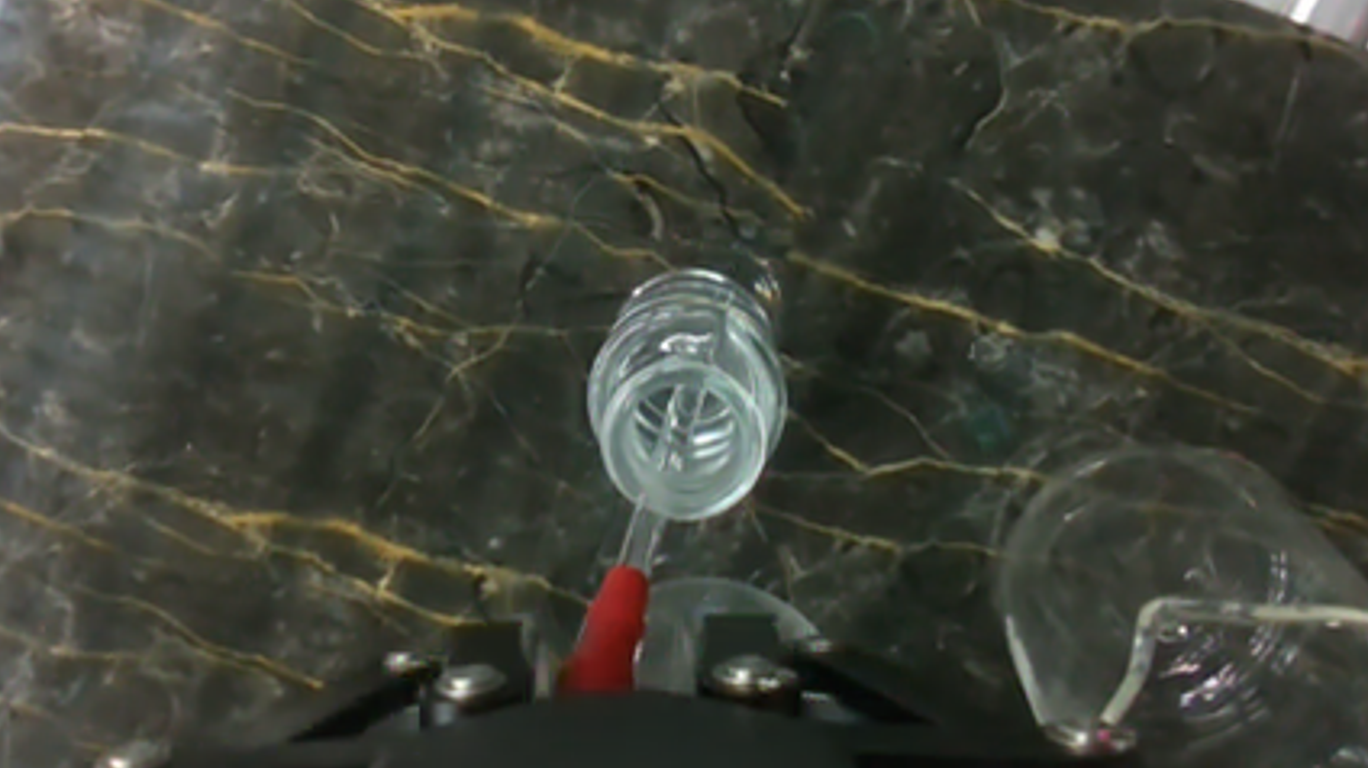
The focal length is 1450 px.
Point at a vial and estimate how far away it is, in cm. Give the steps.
Location: (685, 375)
Opposite edges: (601, 351), (777, 439)
Size in pixels = √((777 − 601)² + (439 − 351)²) = 197 px
Physical size ≈ 4.4 cm
Depth = focal length × physical size / size in pixels = 1450 × 4.4 / 197 = 32.4 cm
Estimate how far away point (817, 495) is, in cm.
38.2
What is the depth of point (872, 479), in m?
0.380
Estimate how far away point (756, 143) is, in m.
0.366
